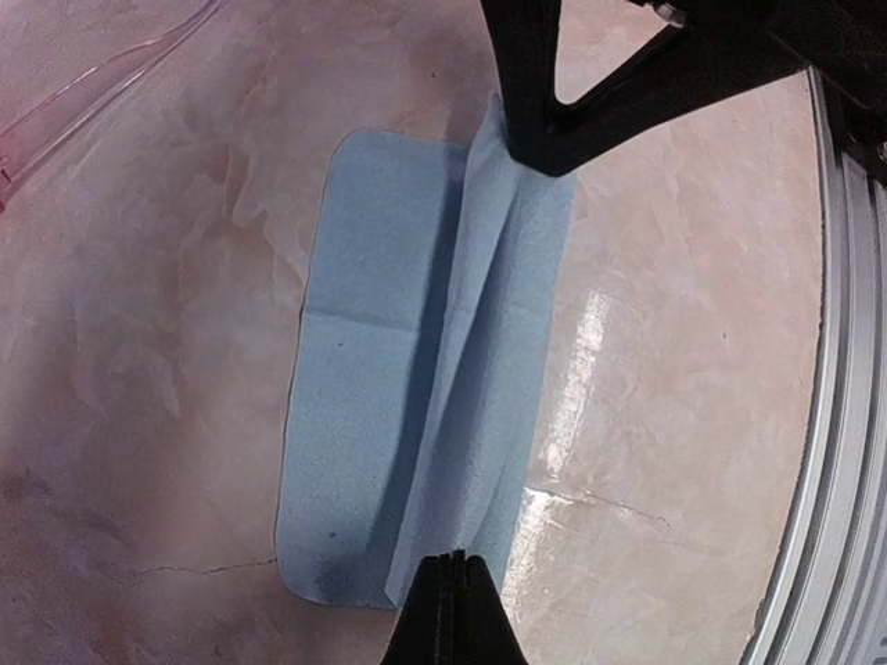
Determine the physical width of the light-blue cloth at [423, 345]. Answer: 2.6 inches
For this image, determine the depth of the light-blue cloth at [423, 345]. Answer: 5.1 inches
